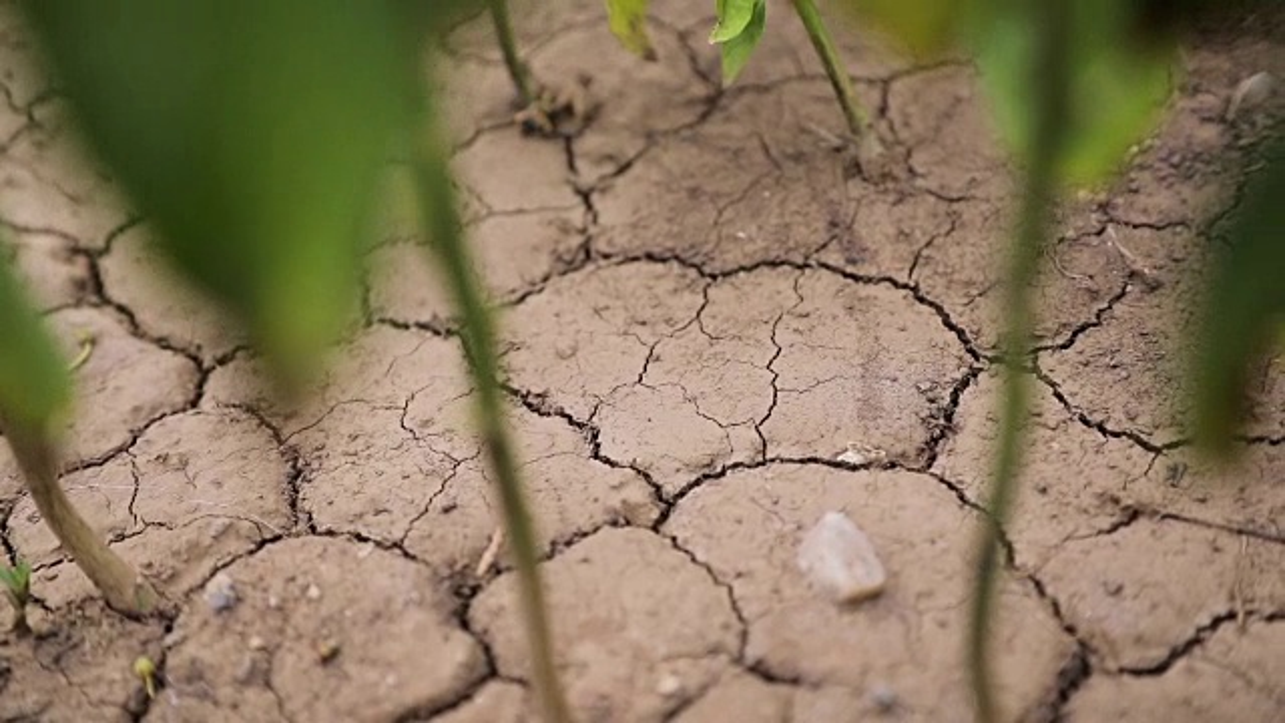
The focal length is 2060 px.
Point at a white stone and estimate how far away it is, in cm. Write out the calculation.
Position in the image: (842, 561)
Edge pixels: (814, 527), (870, 597)
Apparent size = sqrt((870 - 814)^2 + (597 - 527)^2) = 90 px
Physical size: about 2.8 cm
Depth = focal length * physical size / apparent size = 2060 * 2.8 / 90 = 64.1 cm
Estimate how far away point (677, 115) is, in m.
0.831
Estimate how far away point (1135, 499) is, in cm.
66.0
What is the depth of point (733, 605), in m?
0.640
